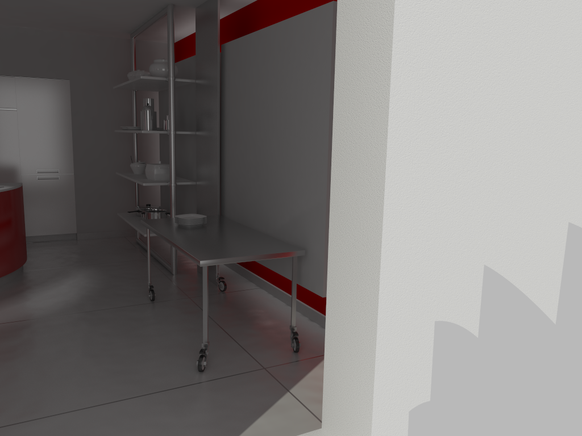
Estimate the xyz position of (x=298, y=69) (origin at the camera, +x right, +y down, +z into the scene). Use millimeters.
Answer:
(51, -981, 3327)

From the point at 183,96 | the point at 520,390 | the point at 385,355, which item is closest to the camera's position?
the point at 385,355

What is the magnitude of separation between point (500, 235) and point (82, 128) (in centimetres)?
585

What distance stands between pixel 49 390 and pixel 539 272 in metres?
2.55

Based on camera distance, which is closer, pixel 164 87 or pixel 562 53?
pixel 562 53

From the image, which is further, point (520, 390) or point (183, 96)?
point (183, 96)

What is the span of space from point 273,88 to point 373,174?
7.41ft

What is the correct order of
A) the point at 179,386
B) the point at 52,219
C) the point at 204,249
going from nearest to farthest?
the point at 179,386 < the point at 204,249 < the point at 52,219

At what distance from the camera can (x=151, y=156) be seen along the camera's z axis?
6895 millimetres

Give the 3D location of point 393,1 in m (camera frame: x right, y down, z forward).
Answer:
(0.30, -0.63, 1.46)

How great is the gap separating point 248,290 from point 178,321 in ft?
3.08

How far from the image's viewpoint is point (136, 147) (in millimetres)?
6327

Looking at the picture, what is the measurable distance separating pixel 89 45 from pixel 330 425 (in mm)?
5943

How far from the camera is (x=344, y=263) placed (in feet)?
5.76

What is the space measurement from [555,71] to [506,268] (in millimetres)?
745

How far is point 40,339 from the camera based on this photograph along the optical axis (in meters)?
3.45

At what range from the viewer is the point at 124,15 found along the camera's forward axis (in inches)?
204

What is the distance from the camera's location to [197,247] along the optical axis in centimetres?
329

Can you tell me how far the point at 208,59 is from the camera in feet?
15.1

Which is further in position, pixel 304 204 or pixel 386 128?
pixel 304 204

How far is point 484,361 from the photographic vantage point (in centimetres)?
190

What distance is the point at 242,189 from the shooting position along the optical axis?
168 inches

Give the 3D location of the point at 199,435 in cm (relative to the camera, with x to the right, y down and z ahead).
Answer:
(-43, 104, 240)
